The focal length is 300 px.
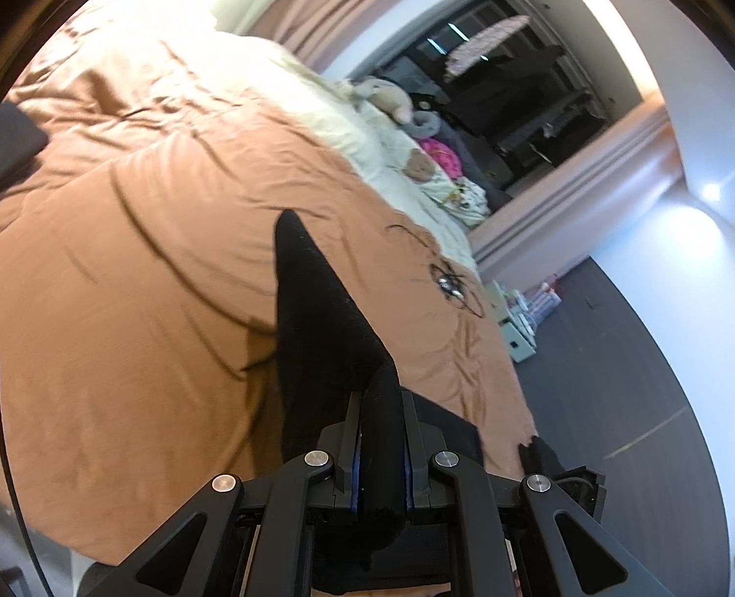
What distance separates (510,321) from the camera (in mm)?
1573

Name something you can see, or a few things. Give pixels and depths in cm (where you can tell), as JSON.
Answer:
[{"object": "pants", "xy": [322, 320]}, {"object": "bedspread", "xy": [131, 286], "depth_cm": 24.0}]

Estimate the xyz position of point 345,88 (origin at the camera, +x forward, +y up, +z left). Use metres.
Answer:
(1.252, 1.077, 0.117)

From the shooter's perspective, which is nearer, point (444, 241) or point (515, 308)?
point (444, 241)

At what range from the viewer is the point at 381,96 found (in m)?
1.297

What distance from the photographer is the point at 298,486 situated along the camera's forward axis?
0.063 m

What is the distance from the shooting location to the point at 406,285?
679 mm

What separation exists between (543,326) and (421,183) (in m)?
1.207

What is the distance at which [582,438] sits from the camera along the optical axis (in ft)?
3.752

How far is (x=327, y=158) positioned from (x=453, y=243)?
686 mm

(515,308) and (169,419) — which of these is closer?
(169,419)

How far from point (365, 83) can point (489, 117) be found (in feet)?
2.659

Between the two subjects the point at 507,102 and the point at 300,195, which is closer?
the point at 300,195

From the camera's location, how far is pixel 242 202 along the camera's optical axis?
1.491ft

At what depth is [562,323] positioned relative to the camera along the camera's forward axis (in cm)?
163.6

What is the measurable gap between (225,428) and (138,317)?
0.458 ft

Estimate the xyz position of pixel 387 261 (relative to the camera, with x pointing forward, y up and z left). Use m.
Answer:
(0.682, 0.085, -0.044)

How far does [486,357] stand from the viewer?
768 millimetres
